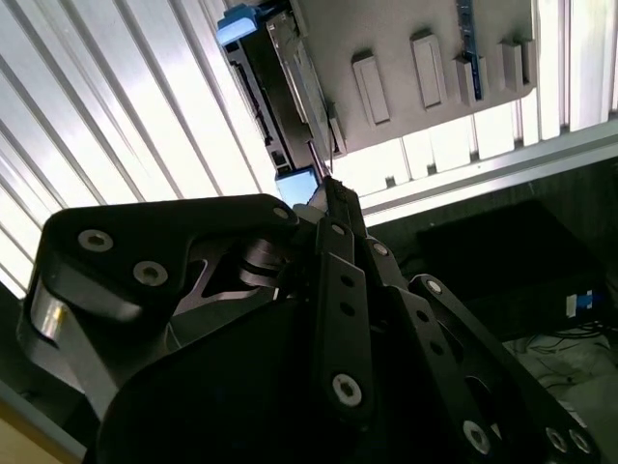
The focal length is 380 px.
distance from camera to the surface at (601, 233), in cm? About 131.1 centimetres.
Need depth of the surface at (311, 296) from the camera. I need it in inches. I'd say 3.5 inches.
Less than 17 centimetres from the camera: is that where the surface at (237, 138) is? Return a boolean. False
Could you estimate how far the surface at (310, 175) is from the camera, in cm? It's 19.1 centimetres away.
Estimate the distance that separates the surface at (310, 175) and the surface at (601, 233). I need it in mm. approx 1512 millimetres
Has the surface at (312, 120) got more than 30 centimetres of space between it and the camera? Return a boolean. False
